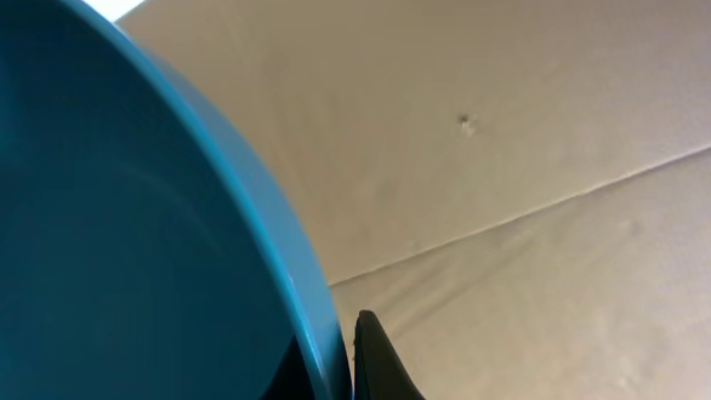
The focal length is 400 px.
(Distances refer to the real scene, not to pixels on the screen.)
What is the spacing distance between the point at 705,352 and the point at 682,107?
9.32 inches

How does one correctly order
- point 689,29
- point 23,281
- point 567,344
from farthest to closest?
point 567,344 → point 689,29 → point 23,281

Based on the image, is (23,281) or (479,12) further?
(479,12)

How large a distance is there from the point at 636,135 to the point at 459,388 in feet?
1.050

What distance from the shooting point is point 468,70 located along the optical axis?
0.395m

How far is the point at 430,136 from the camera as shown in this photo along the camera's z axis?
1.352 feet

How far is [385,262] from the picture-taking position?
0.444 meters

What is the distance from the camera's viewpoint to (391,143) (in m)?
0.422

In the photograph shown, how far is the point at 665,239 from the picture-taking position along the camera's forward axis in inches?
15.02

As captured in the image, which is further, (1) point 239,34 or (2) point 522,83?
(1) point 239,34

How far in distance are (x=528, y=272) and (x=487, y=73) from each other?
20.7 centimetres

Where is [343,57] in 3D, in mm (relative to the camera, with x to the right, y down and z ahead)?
(-12, -152, 419)

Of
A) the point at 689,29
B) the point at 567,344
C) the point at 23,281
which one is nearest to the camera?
the point at 23,281

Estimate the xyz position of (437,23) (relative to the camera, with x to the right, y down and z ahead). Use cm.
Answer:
(8.1, -17.6, 39.4)

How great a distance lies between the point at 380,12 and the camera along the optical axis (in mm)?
404

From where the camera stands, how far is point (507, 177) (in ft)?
1.319

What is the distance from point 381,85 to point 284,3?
0.463ft

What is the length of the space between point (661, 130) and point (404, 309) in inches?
12.00

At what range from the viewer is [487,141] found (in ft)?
1.315

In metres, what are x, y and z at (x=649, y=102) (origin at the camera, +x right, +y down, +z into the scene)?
(0.270, -0.090, 0.367)

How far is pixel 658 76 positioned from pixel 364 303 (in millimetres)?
363

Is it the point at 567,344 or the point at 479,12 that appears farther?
the point at 567,344

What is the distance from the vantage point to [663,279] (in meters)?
0.387
